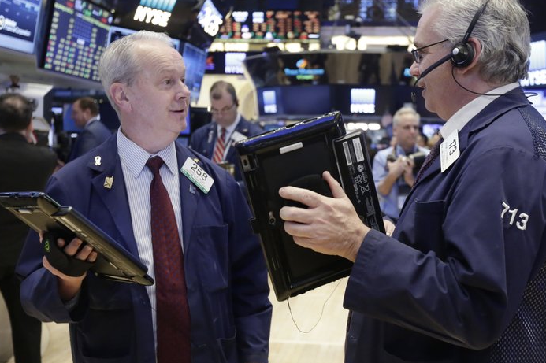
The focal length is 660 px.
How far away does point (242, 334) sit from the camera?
212 cm

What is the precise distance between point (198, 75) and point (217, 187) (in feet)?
24.2

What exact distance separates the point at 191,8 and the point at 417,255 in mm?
6973

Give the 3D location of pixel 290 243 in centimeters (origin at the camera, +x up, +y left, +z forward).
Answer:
(-15, -4, 158)

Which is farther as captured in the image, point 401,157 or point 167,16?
point 167,16

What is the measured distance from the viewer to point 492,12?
1511mm

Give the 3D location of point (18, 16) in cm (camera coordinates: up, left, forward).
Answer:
(126, 194, 503)

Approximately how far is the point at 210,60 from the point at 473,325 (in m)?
20.4

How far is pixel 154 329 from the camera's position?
1927 millimetres

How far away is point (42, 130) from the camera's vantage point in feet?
17.9

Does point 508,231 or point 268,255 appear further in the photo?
point 268,255

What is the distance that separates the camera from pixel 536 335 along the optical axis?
4.66ft

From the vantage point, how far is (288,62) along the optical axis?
1329 centimetres

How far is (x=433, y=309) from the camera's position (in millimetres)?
1298

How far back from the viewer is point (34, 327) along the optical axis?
4.08 meters

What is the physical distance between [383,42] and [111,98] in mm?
20358

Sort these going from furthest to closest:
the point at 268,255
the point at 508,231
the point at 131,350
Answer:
the point at 131,350, the point at 268,255, the point at 508,231

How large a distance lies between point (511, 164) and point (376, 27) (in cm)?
2102

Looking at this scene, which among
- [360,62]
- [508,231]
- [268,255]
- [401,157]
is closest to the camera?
[508,231]

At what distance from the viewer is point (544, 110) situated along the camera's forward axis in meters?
5.46

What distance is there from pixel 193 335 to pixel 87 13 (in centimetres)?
499

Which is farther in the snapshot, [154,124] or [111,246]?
[154,124]

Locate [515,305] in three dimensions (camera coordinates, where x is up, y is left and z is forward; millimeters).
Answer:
(-248, -486, 1318)
